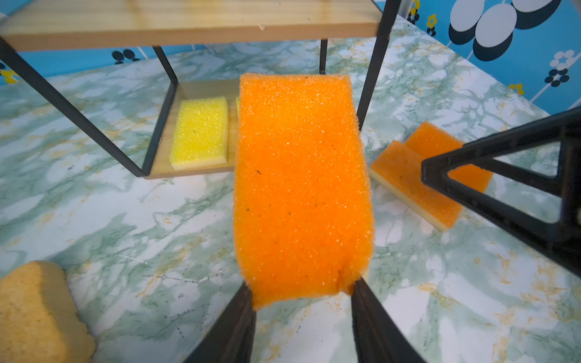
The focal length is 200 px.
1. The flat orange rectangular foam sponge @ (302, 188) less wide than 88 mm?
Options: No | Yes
Yes
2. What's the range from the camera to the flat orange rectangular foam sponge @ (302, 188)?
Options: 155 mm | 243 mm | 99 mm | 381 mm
99 mm
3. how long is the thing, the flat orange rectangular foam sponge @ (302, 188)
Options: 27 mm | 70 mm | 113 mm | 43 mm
113 mm
